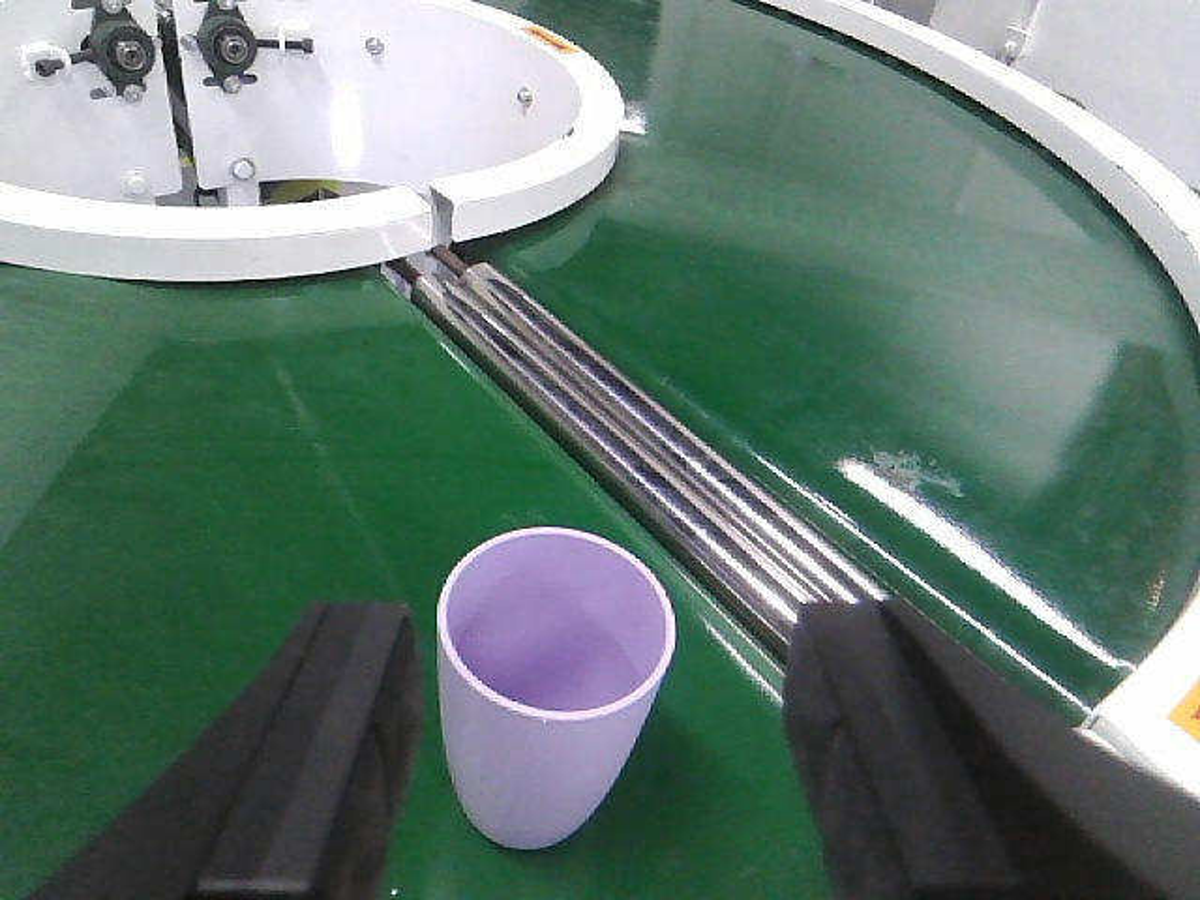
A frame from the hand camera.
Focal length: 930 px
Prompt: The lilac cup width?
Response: 69 mm.

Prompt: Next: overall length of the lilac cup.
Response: 114 mm.

